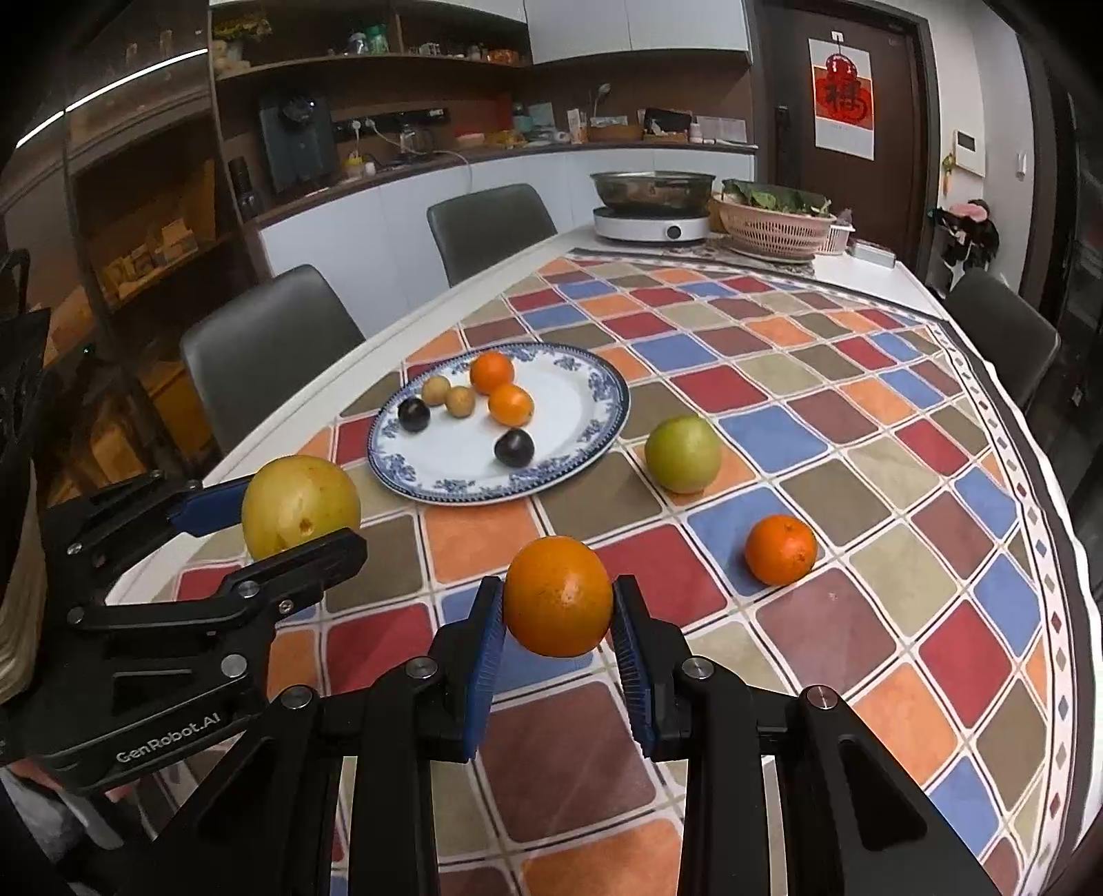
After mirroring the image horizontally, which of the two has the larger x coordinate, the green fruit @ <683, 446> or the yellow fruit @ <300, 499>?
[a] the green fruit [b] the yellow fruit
[b]
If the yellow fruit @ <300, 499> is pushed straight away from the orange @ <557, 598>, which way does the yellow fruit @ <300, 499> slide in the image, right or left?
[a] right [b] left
[b]
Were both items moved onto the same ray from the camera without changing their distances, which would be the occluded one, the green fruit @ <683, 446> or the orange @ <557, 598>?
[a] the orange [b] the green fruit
[b]
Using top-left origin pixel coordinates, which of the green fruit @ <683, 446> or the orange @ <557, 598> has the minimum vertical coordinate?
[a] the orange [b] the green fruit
[b]
